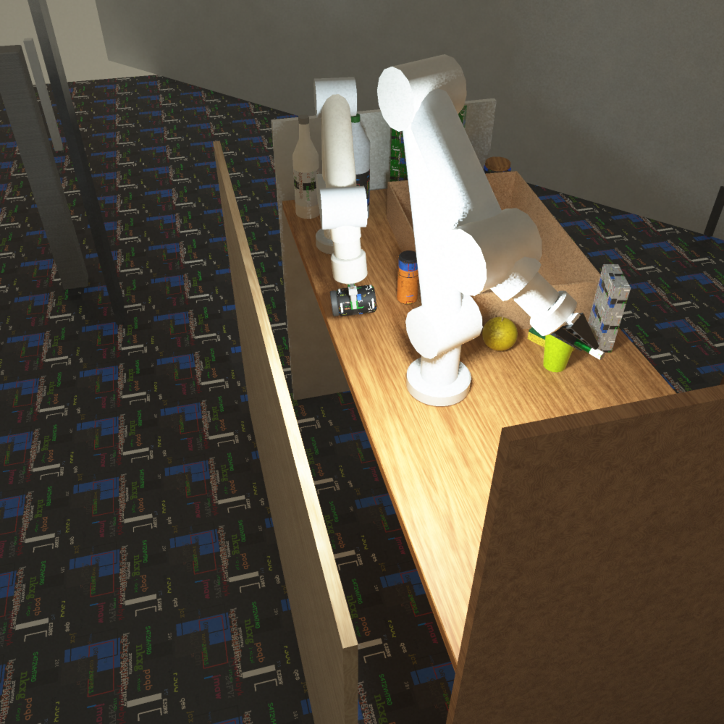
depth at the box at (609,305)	5.3 ft
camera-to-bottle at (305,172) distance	6.8 ft
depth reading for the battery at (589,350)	3.8 ft
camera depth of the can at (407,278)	5.8 ft
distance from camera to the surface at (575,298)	5.7 ft
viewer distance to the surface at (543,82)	12.8 ft
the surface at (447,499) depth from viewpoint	4.5 ft
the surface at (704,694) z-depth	4.6 ft
